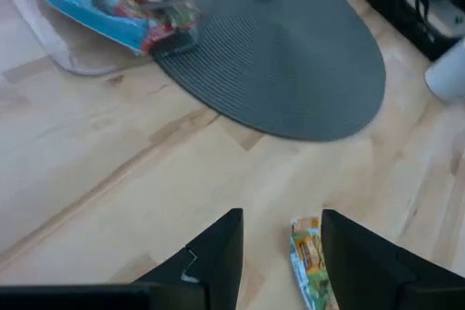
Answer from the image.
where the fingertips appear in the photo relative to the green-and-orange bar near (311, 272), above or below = above
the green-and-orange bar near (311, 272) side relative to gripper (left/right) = right
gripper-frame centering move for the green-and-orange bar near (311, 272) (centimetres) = right 3.6 / down 10.9
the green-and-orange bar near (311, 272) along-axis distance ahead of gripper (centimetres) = 10.7
